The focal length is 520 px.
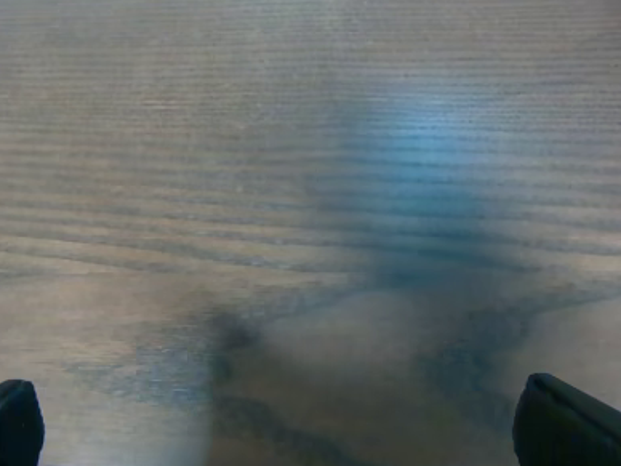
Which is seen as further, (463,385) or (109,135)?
(109,135)

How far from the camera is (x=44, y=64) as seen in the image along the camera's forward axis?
0.237m

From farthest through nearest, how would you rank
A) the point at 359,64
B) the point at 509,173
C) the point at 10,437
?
1. the point at 359,64
2. the point at 509,173
3. the point at 10,437

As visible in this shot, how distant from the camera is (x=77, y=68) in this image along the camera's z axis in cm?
23.6

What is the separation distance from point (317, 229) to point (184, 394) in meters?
0.076

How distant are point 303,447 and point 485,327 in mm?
73

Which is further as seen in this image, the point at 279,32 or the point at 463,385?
the point at 279,32

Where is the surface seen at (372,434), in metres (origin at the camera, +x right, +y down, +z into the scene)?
(0.019, 0.064, 0.168)

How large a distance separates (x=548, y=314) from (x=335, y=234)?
3.03 inches

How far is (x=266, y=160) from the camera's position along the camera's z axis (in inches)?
8.30

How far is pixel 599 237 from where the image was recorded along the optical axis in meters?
0.193

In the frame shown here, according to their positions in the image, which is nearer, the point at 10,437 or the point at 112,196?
the point at 10,437

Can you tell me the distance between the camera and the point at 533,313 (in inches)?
7.20

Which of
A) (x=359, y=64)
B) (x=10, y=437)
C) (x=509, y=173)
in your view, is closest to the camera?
(x=10, y=437)

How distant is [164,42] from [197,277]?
12.1cm

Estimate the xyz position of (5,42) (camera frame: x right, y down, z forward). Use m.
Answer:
(-0.153, -0.096, 0.245)

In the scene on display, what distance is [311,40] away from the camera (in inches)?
9.31

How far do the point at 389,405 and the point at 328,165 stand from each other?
92 millimetres

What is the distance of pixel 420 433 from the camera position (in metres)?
0.168

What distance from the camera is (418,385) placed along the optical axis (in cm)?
17.4

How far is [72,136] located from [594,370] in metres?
0.218

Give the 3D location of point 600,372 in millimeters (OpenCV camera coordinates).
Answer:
(92, 44, 174)

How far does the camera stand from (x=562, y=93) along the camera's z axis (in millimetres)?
220
